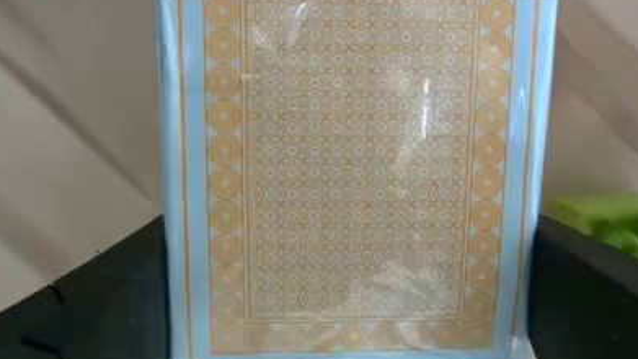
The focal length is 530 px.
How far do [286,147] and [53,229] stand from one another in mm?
120

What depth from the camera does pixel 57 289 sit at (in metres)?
0.072

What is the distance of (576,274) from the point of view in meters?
0.086

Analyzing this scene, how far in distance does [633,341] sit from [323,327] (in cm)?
4.6

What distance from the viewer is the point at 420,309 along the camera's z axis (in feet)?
0.305

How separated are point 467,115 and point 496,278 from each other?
29 millimetres

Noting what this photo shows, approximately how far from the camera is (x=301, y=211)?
87mm

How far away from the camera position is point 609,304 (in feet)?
0.257

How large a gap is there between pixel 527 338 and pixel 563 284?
0.048ft

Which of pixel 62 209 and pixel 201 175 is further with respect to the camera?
pixel 62 209

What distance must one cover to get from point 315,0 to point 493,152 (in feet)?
0.126

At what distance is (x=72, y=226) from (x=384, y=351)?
12.0 centimetres

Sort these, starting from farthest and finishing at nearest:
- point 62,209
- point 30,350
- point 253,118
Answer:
point 62,209 > point 253,118 > point 30,350

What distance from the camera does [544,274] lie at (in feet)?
0.309

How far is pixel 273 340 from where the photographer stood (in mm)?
91

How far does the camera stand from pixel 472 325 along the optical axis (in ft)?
0.312

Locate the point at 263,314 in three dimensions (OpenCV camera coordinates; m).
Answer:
(-0.009, 0.022, 0.089)

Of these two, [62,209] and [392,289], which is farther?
[62,209]

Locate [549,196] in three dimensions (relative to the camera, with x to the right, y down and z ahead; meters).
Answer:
(0.078, 0.006, 0.181)

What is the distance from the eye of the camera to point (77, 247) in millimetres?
172

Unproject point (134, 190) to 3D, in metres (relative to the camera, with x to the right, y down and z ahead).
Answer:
(-0.059, 0.003, 0.170)

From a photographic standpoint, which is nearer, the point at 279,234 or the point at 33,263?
the point at 279,234

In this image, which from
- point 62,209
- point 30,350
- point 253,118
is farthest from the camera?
point 62,209
